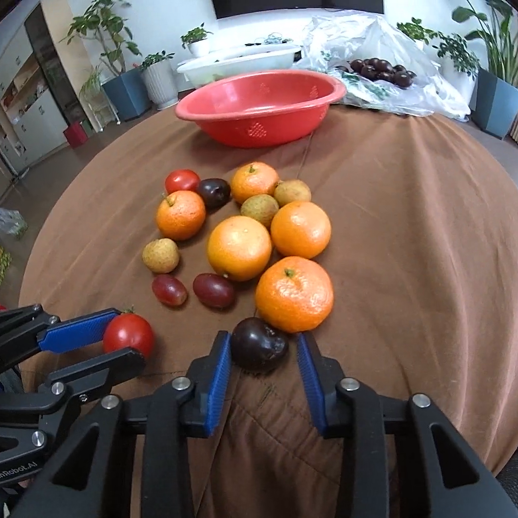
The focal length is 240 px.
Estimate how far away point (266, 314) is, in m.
0.11
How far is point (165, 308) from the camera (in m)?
0.14
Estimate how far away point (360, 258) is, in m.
0.14
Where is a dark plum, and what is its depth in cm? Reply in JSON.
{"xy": [259, 349], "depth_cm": 10.4}
